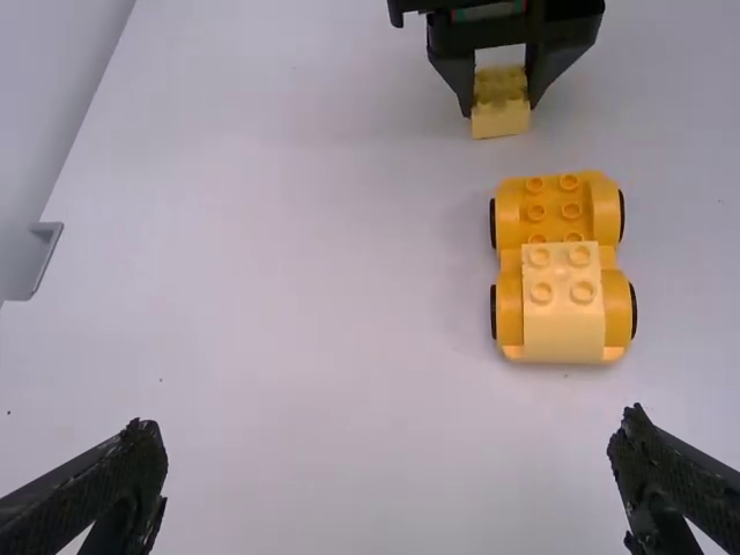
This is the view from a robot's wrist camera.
[request] Suppose the image is a map with north at the top. Is the yellow block @ (500, 103) north of the car?
[reply] yes
[request] Which side of the yellow block @ (500, 103) do I nudge, left or right, so it ends up farther from the middle of the image?
[reply] left
